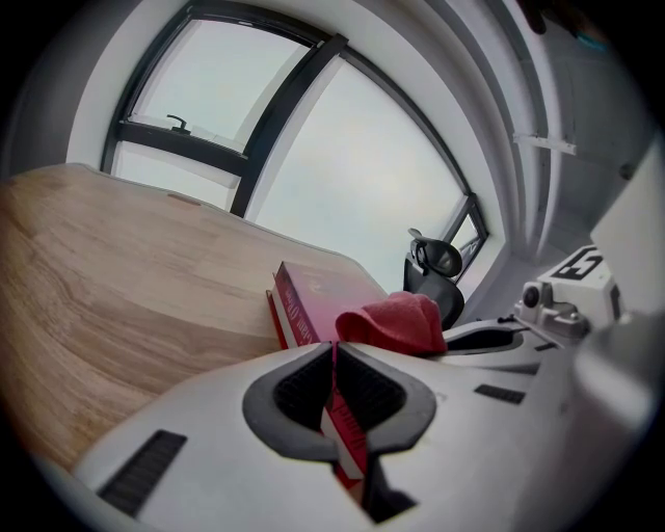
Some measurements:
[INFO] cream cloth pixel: not in the image
[INFO] cloth visible: yes
